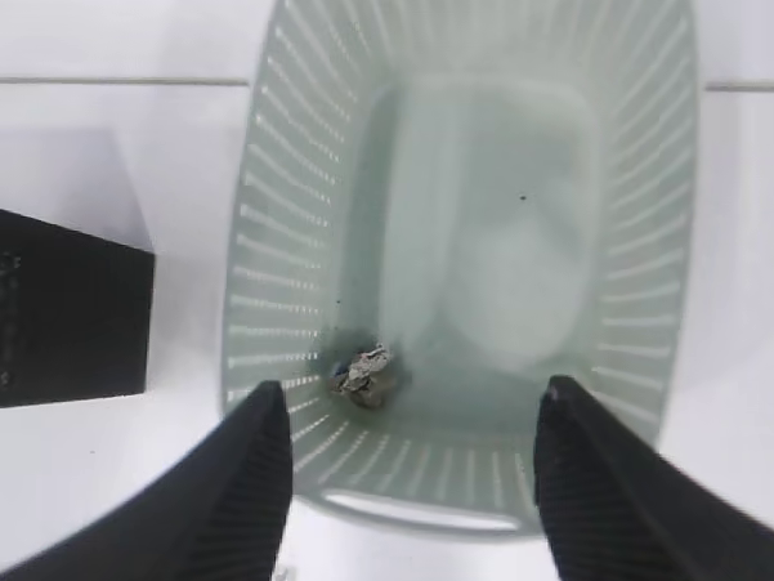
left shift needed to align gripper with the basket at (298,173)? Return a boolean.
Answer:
True
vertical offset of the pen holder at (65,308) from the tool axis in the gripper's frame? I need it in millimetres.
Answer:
Shift 50 millimetres down.
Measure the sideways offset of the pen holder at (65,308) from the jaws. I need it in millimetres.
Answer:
Maybe 137 millimetres to the left.
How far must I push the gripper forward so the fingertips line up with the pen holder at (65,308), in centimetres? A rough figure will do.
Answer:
About 13 centimetres, forward only.
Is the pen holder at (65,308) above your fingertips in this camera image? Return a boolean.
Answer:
True.
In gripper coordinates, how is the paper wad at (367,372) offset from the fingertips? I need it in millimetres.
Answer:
Shift 17 millimetres to the left, 95 millimetres down and 148 millimetres forward.
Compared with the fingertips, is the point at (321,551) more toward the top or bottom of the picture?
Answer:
The point at (321,551) is nearer the bottom of the picture than the fingertips.
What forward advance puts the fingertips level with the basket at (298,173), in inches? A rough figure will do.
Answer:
Estimated 7 inches.
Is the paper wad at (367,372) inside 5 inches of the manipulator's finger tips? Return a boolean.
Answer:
False
